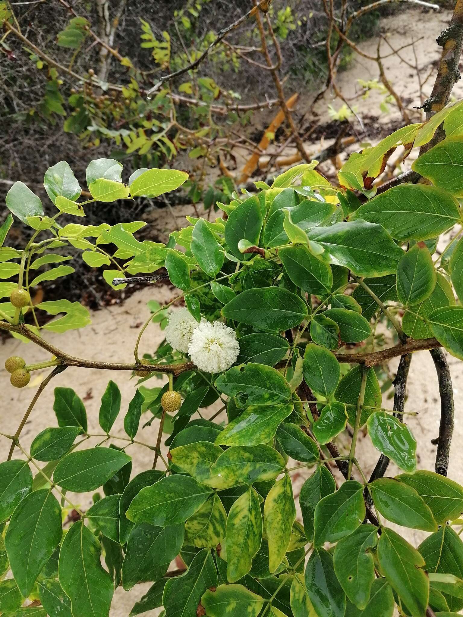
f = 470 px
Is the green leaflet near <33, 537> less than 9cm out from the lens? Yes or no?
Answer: No
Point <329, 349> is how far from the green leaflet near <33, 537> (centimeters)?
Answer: 15.4cm
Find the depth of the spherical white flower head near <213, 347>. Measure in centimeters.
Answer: 21.6cm
